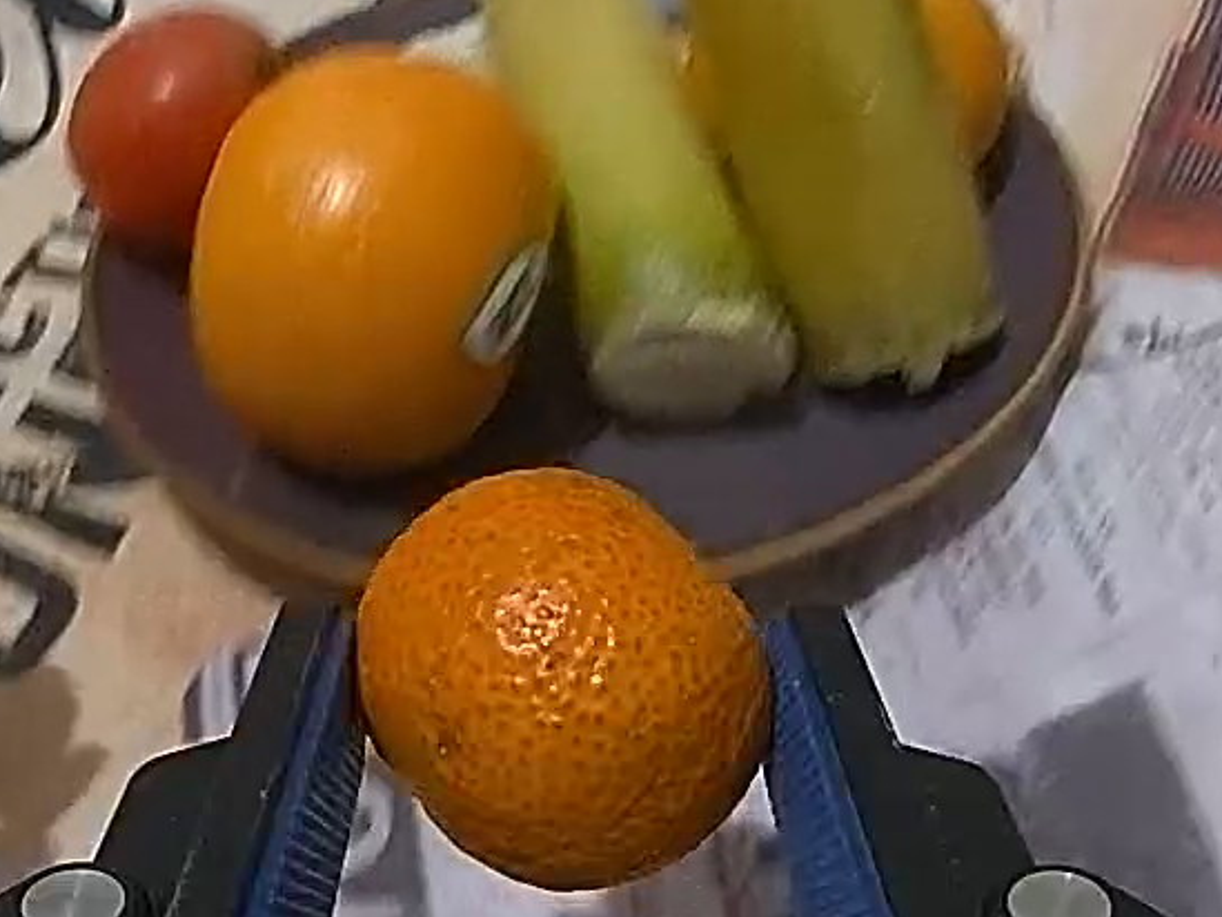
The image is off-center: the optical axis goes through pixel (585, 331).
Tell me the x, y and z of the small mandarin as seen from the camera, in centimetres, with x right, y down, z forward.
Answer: (0.1, 3.0, 10.1)
